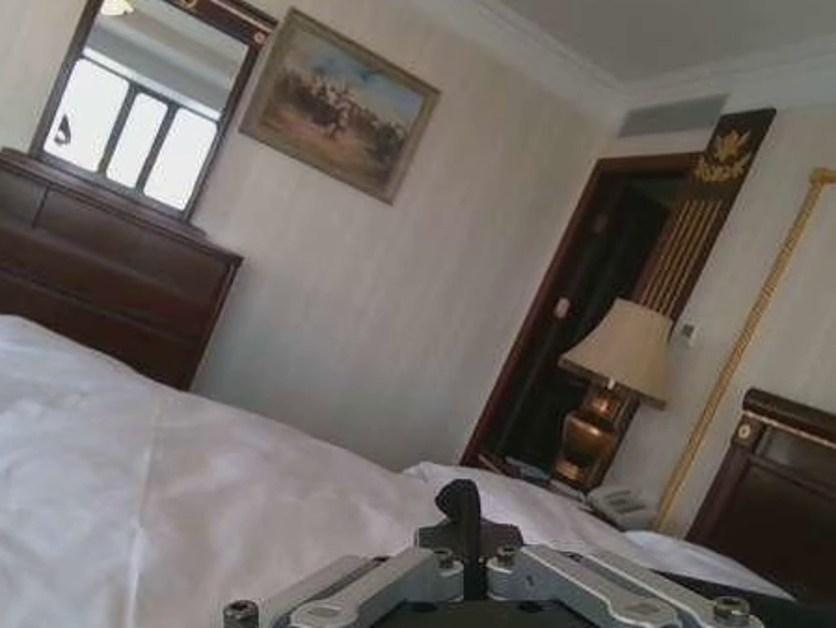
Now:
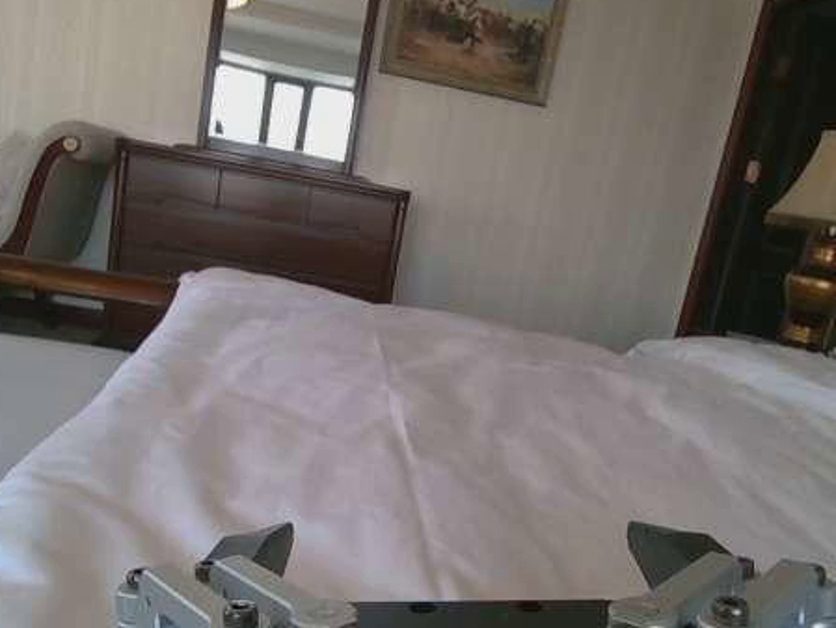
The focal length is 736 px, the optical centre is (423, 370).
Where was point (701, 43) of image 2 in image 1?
[538, 185]
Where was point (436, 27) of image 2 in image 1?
[304, 105]
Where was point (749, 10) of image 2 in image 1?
[583, 167]
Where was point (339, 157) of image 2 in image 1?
[180, 205]
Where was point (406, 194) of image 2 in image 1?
[239, 259]
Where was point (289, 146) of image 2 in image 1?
[130, 181]
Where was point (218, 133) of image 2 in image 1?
[58, 140]
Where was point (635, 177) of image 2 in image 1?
[461, 289]
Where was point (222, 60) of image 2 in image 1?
[77, 76]
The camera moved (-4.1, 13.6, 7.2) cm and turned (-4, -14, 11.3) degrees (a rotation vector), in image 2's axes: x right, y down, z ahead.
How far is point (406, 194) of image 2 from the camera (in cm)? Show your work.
Same point in image 1: (239, 259)
Lens distortion: small
Corrected for the turn = (239, 259) rotated by (4, 14, -11.3) degrees = (398, 231)
Disparity in y = 231 − 194 = 37 px
Pixels from centre = 231 − 370 = -139 px
Depth = (focal length × move down − pixels from centre × move ahead) / disparity = (736 × 13.6 − (-139) × 7.2) / 37 = (10009.6 − (-1000.8)) / 37 = 11010.4 / 37 = 297.6 cm
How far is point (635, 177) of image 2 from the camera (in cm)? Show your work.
Same point in image 1: (461, 289)
Lens distortion: small
Corrected for the turn = (461, 289) rotated by (4, 14, -11.3) degrees = (624, 208)
Disparity in y = 208 − 177 = 31 px
Pixels from centre = 208 − 370 = -162 px
Depth = (focal length × move down − pixels from centre × move ahead) / disparity = (736 × 13.6 − (-162) × 7.2) / 31 = (10009.6 − (-1166.4)) / 31 = 11176 / 31 = 360.5 cm
